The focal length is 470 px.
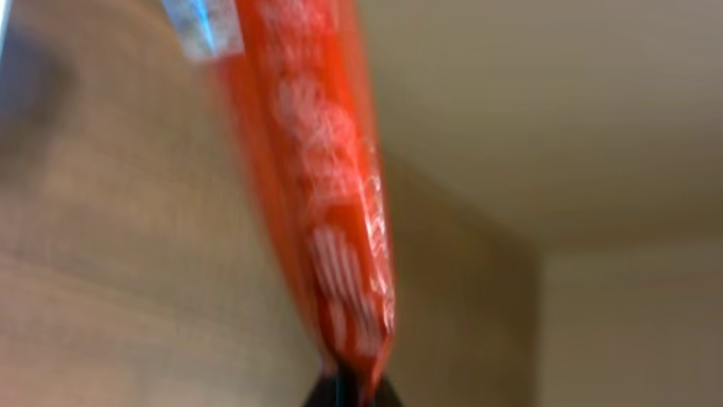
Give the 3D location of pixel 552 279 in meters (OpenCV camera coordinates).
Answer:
(0.312, 0.126, 0.771)

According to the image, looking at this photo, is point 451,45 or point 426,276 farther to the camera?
point 426,276

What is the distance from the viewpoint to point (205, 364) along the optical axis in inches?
14.58

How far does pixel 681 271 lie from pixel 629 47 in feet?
1.49

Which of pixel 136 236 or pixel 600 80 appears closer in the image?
pixel 136 236

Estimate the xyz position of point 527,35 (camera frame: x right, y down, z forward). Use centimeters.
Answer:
(12.0, -12.2, 34.8)

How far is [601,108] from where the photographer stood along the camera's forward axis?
415mm

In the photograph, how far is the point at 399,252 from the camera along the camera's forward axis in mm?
568

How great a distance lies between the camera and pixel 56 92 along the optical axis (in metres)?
0.34

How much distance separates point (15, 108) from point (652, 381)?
77.1cm

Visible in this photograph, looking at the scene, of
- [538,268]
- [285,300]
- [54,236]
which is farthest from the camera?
[538,268]

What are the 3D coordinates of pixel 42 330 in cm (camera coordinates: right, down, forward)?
(-20.7, 8.3, 29.8)

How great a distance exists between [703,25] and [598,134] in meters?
0.14

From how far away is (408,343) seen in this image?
54.6 centimetres

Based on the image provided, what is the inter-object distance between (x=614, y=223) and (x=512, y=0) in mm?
399

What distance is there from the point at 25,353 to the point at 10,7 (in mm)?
235

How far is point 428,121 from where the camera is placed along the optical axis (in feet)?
1.52

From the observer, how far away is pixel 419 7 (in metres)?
0.34

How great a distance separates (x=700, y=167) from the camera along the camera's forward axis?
18.67 inches

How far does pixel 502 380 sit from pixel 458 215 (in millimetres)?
248

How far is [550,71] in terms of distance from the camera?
379 mm

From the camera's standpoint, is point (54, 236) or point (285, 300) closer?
point (54, 236)

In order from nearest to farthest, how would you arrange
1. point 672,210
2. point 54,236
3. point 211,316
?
point 54,236 < point 211,316 < point 672,210
